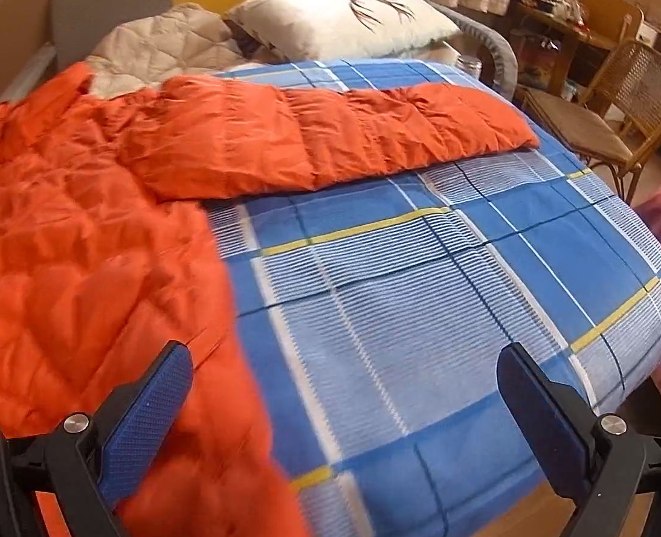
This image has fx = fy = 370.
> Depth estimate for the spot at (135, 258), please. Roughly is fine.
20 cm from the camera.
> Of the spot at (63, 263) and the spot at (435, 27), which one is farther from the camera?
The spot at (435, 27) is further.
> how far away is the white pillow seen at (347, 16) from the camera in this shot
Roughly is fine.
Looks like 69 cm.
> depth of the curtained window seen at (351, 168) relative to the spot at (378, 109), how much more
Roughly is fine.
There isn't a curtained window in this view.
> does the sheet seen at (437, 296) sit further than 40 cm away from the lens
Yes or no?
no
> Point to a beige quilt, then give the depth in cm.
(157, 45), 70 cm
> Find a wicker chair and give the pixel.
(630, 104)
